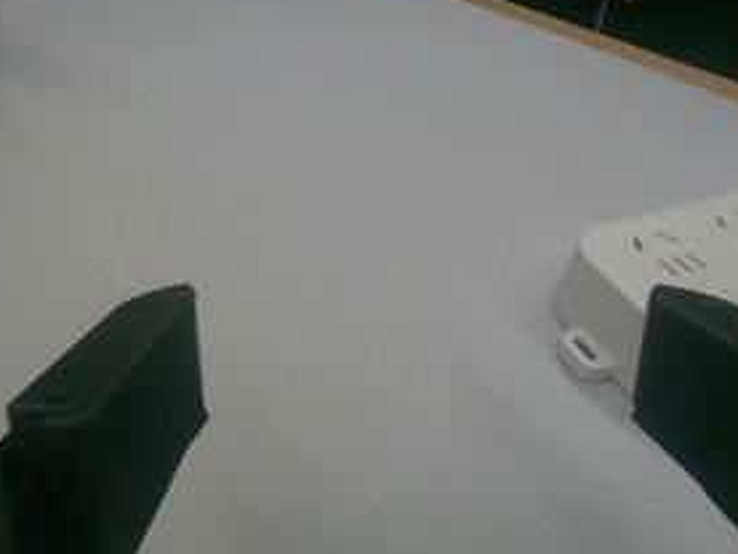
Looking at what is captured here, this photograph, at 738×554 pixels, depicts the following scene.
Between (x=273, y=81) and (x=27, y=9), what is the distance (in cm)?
21.9

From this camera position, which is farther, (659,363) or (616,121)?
(616,121)

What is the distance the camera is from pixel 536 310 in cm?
22.2

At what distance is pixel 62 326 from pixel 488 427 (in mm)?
146

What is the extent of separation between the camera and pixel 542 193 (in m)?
0.286

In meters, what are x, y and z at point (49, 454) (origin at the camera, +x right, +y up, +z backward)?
(-0.034, -0.019, -0.060)

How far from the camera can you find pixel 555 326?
0.217 metres

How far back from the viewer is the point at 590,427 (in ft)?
0.602

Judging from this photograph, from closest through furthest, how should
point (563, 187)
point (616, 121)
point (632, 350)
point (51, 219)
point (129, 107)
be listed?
point (632, 350) → point (51, 219) → point (563, 187) → point (129, 107) → point (616, 121)

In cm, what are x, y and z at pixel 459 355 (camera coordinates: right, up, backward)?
(3.1, -2.7, -20.2)

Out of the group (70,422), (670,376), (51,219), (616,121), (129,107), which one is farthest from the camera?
(616,121)

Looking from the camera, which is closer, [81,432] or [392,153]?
[81,432]

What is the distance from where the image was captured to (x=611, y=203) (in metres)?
0.284

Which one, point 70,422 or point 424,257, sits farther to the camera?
point 424,257

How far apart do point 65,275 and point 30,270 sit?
1.4cm

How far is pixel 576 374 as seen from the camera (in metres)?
0.196

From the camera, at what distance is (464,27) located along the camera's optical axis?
46.9 centimetres

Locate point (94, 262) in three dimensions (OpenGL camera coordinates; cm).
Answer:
(-10.6, 0.6, -22.1)

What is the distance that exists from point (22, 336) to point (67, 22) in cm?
31.6

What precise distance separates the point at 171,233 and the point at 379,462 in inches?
5.18

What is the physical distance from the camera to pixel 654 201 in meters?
0.288

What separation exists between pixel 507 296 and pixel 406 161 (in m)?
0.105

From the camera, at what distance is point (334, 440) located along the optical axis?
0.172m
